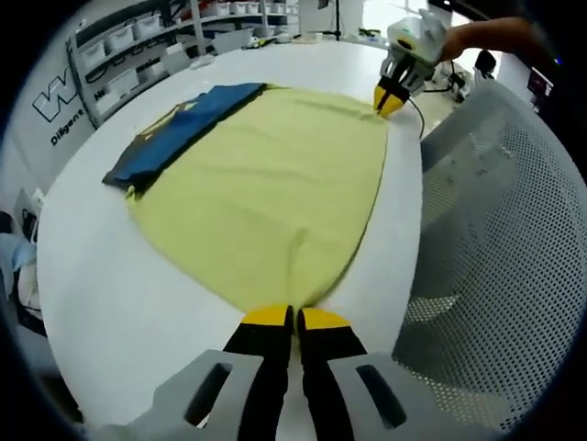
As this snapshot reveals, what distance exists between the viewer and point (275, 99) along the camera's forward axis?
0.978 ft

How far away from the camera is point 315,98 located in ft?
0.973

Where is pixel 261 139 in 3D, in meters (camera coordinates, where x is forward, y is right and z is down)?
(0.227, -0.045, -0.101)

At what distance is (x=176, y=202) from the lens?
0.575ft

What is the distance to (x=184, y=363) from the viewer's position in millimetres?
97

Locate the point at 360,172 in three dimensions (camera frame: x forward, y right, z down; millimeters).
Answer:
(193, 66, -50)

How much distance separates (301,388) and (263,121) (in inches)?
11.88

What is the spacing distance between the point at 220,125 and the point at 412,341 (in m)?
0.342

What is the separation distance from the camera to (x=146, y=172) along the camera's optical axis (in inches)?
7.40

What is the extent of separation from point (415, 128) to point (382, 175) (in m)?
0.162

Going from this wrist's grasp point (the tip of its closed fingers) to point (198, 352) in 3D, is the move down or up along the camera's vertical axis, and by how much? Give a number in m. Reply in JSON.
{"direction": "down", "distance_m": 0.045}

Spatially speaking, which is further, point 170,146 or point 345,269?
point 170,146

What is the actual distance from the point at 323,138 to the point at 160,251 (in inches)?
8.66

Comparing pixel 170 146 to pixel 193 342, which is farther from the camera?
pixel 170 146

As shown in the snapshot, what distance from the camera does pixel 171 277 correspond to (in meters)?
0.134

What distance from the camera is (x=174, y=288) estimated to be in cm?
12.9

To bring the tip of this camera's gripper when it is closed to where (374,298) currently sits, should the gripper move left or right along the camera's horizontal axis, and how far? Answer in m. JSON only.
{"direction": "right", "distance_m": 0.059}

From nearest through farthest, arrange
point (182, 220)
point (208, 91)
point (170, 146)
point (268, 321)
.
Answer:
point (268, 321) → point (182, 220) → point (170, 146) → point (208, 91)

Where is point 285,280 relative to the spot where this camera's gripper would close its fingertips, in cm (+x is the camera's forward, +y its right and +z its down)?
(1.0, -0.6, -0.7)

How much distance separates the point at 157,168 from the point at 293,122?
0.195 meters

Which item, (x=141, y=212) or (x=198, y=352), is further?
(x=141, y=212)

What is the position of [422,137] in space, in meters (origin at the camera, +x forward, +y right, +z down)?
(0.247, 0.201, -0.133)

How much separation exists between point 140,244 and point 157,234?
2.5 centimetres

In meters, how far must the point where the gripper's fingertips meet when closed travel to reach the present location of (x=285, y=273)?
0.019

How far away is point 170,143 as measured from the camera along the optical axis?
232 mm

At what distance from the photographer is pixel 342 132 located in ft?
0.769

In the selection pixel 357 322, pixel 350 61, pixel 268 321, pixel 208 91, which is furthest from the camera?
pixel 350 61
